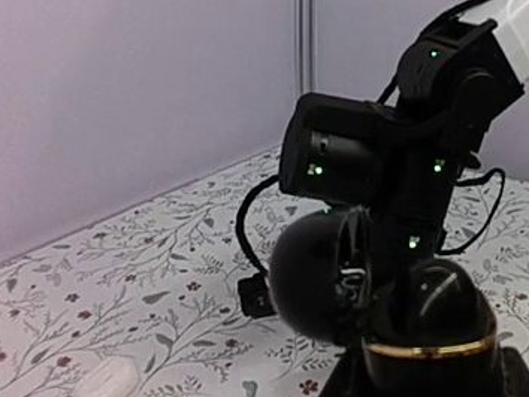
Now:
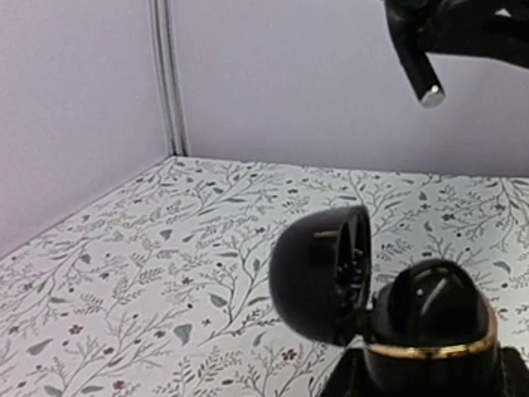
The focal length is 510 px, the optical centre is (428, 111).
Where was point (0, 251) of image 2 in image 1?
[123, 204]
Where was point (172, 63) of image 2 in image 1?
[311, 49]
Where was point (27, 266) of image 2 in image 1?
[149, 221]
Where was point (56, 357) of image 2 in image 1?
[170, 309]
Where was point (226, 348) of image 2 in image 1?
hidden
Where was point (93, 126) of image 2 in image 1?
[228, 99]
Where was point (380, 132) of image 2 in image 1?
[508, 139]
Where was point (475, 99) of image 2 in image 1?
out of view
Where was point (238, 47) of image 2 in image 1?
[378, 41]
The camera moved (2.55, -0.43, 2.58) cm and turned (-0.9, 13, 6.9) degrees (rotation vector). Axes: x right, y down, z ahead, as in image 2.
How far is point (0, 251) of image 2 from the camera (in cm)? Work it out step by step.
Match in image 1: (123, 204)
Lens distortion: too large to triangulate
Estimated depth ≈ 52.2 cm
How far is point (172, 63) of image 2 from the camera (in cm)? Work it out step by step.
Match in image 1: (311, 49)
Lens distortion: too large to triangulate
Estimated depth ≈ 91.8 cm
